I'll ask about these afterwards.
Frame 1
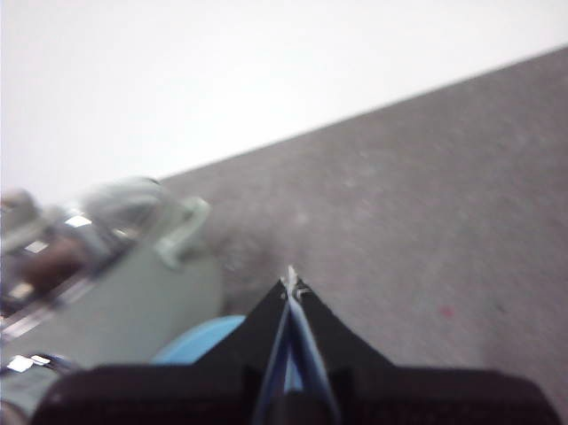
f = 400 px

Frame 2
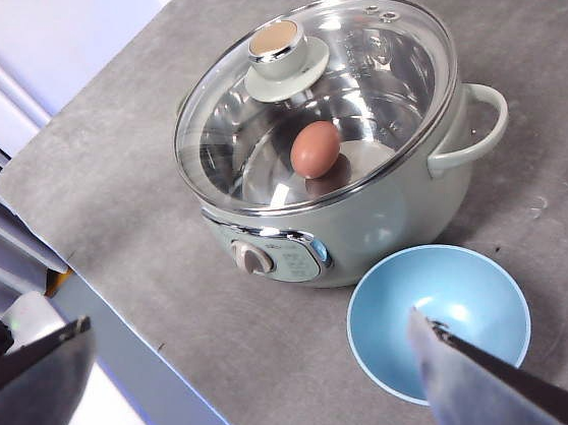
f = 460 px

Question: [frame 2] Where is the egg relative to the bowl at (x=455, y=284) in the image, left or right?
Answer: Left.

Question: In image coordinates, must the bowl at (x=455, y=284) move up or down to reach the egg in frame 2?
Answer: Up.

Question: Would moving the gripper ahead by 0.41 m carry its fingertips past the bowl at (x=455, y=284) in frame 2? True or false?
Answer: True.

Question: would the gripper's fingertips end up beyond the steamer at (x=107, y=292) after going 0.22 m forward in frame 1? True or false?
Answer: True.

